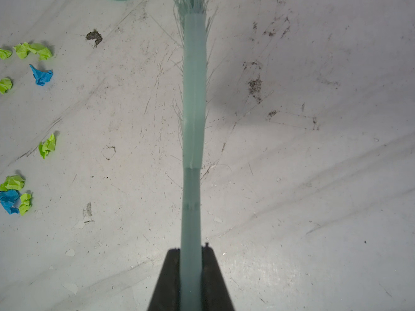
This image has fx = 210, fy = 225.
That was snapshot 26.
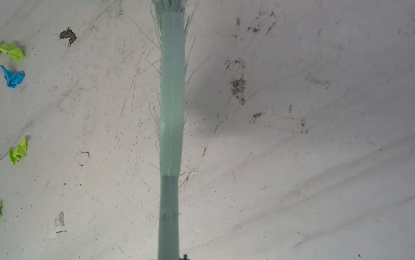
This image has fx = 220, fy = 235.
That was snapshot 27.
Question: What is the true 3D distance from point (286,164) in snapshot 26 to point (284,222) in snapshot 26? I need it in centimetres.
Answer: It's about 6 cm.

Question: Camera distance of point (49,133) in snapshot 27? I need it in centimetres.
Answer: It's roughly 29 cm from the lens.

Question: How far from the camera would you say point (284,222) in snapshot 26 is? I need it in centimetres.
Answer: I'd estimate 24 cm.

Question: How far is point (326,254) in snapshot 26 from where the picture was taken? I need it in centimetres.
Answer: That's 24 cm.

